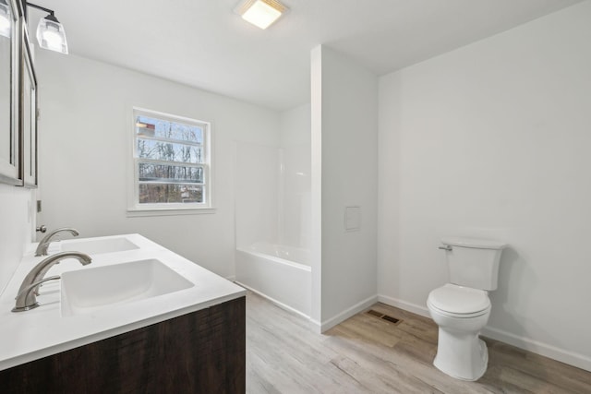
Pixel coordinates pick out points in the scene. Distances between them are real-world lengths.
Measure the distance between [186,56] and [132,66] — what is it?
651 millimetres

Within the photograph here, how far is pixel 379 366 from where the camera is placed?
5.91 feet

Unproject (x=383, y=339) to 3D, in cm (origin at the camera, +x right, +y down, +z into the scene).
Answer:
(72, 116, 213)

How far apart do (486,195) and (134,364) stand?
2558 millimetres

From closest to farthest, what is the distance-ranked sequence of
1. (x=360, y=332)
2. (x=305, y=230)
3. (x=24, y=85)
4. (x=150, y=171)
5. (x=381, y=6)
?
(x=24, y=85) < (x=381, y=6) < (x=360, y=332) < (x=150, y=171) < (x=305, y=230)

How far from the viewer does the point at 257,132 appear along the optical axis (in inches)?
148

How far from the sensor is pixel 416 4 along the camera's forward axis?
178cm

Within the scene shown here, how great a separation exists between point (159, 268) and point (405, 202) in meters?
2.29

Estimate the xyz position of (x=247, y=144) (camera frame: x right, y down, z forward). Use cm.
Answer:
(-67, -73, 363)

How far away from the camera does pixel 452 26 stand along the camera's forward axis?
202cm

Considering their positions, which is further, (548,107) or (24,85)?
(548,107)

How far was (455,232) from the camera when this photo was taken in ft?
7.71

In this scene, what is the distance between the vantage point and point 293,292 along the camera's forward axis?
2.59 meters

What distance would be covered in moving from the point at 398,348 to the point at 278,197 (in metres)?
2.52

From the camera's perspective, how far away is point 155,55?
7.87 feet

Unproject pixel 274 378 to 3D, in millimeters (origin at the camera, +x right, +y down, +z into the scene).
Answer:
(-134, 1176, 1689)

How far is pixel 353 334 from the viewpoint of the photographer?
2.21m

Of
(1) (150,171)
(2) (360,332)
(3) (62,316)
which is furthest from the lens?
(1) (150,171)

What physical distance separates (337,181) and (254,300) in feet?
5.27

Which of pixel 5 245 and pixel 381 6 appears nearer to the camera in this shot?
pixel 5 245

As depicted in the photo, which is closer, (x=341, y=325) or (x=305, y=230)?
(x=341, y=325)

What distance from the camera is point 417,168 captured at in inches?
102

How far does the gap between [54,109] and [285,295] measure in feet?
8.89
